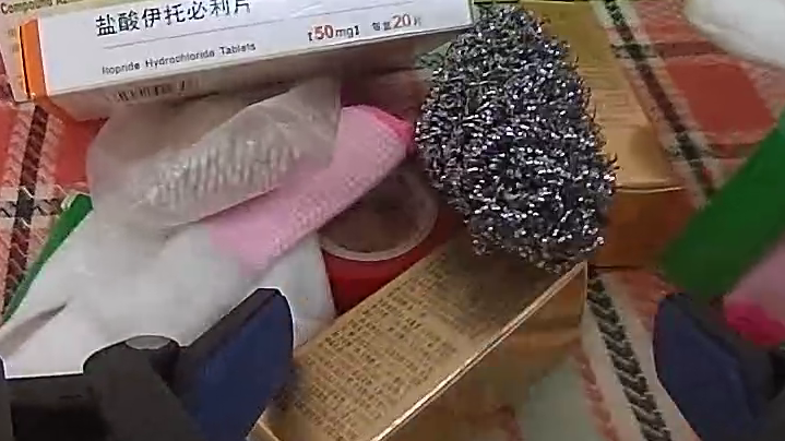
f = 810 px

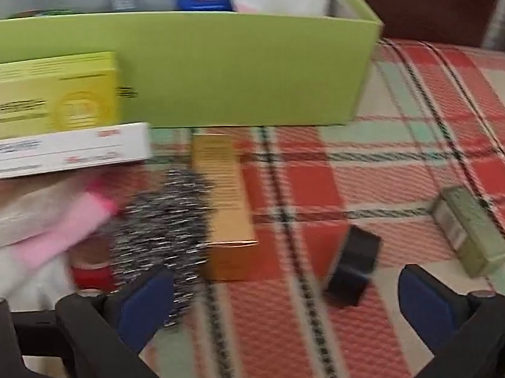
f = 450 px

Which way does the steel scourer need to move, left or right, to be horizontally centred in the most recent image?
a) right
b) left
a) right
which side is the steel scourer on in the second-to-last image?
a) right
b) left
a) right
